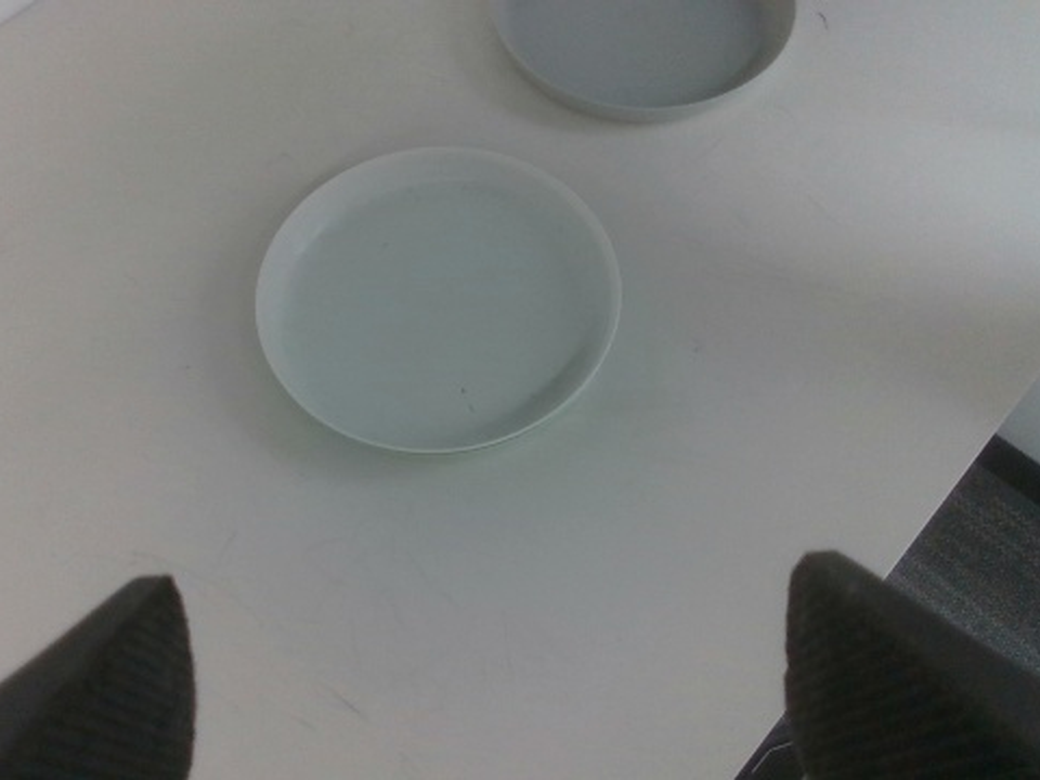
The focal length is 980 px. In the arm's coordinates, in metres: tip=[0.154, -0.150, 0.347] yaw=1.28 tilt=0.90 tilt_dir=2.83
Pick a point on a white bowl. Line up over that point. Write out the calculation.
White bowl: at (436, 282)
Where the gripper would land: below the picture
Offset right in the picture ≈ -0.012 m
Offset up in the picture ≈ 0.293 m
Picture right, in the arm's axes = (cos(yaw), sin(yaw)) = (cos(1.28), sin(1.28)) = (0.287, 0.958)
Picture up, in the arm's axes = (-sin(yaw), cos(yaw)) = (-0.958, 0.287)
Move = offset right × picture right + offset up × picture up = -0.012 × (0.287, 0.958) + 0.293 × (-0.958, 0.287) = (-0.284, 0.073) m
Target = tip + move = (0.154, -0.150) + (-0.284, 0.073) = (-0.130, -0.077) m
Distance to move = √((-0.284)² + 0.073²) = 0.293 m
Lined up before the move (within 0.02 m)? 0.293 ≥ 0.02, so no
